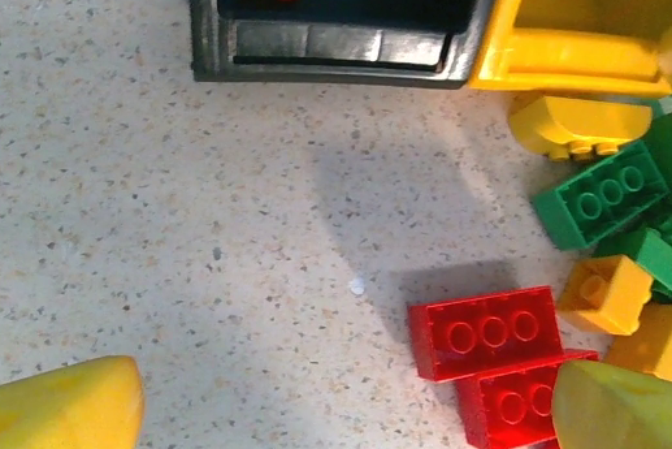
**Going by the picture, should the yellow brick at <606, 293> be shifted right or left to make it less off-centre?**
left

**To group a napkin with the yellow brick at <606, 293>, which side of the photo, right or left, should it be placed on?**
right

